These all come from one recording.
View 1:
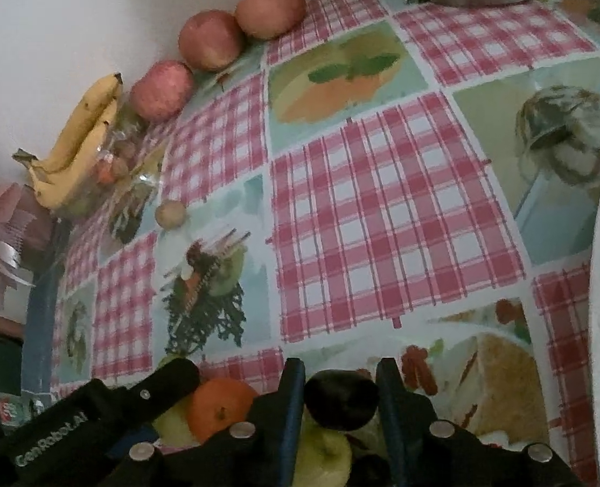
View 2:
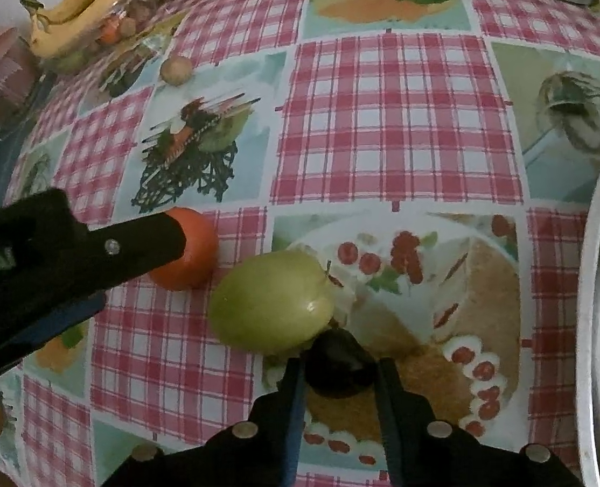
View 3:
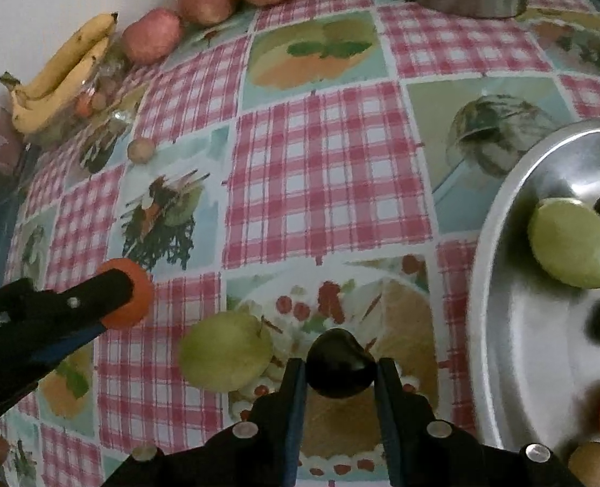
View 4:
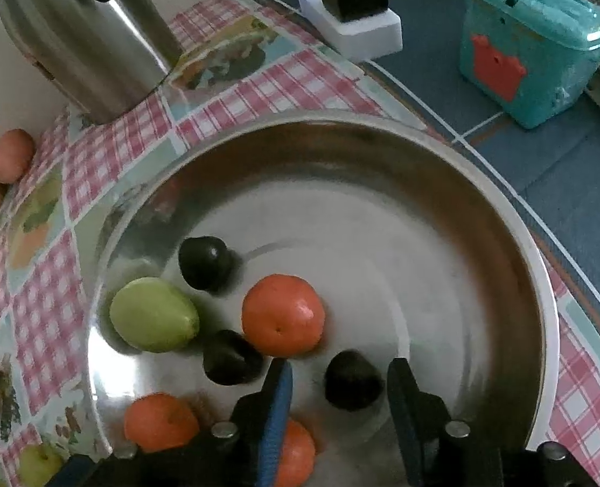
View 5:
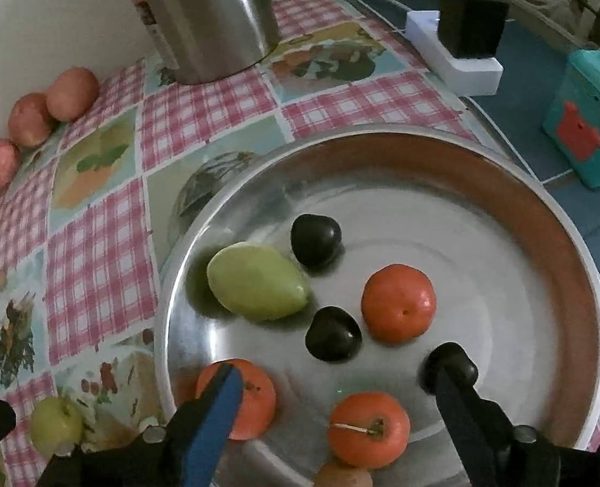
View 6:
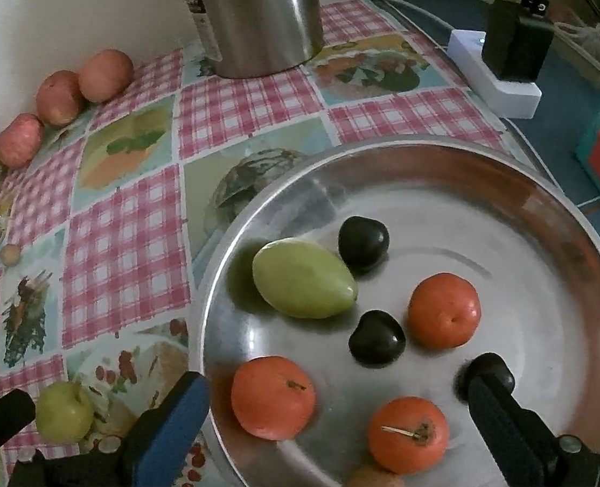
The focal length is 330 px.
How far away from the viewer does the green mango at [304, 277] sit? Approx. 15.5 cm.
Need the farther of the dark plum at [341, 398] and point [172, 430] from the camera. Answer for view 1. Point [172, 430].
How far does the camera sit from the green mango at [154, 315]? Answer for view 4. Approx. 14.9 cm.
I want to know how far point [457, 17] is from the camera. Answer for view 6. Approx. 33.3 cm.
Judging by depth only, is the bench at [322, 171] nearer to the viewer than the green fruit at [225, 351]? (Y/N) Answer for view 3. N.
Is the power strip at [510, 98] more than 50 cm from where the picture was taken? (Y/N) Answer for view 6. N.
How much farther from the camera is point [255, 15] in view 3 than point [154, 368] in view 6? 13.5 cm.
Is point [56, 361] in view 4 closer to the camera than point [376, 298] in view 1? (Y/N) N.
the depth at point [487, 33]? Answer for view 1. Approx. 17.2 cm.
